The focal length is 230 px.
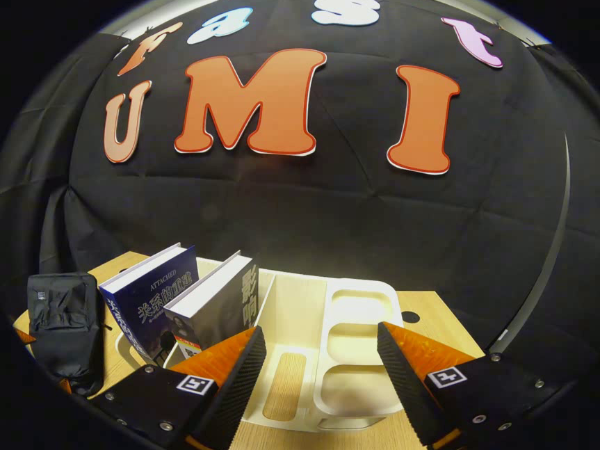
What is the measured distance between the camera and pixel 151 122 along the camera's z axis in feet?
1.496

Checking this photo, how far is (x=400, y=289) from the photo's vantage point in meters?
0.566

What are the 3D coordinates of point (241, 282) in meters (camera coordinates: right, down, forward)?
(-0.069, 0.076, 0.247)

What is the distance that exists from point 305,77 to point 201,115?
257mm

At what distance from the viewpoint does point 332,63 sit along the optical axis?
0.358 m

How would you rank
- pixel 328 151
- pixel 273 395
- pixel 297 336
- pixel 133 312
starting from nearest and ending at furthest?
pixel 133 312, pixel 273 395, pixel 297 336, pixel 328 151

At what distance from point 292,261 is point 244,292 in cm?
32.0

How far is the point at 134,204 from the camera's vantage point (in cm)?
58.0

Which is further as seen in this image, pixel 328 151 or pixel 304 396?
pixel 328 151

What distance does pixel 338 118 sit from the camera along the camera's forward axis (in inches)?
16.12

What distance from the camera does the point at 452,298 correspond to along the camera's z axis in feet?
1.796

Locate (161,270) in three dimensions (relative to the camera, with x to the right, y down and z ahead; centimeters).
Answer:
(-16.6, 5.9, 22.6)

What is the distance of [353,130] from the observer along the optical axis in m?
0.416

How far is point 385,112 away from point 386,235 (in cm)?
32.0

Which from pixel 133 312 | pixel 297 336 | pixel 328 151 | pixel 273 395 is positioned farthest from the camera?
pixel 328 151

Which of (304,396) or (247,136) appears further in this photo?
(247,136)

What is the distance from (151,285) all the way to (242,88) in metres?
0.463

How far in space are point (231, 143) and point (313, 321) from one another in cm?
44.1

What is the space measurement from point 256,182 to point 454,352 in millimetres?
488

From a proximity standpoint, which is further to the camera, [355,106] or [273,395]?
[355,106]

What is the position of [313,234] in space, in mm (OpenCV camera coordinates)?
(31, 26, 530)

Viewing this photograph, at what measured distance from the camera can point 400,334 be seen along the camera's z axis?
0.113 meters

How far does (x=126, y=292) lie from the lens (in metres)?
0.167
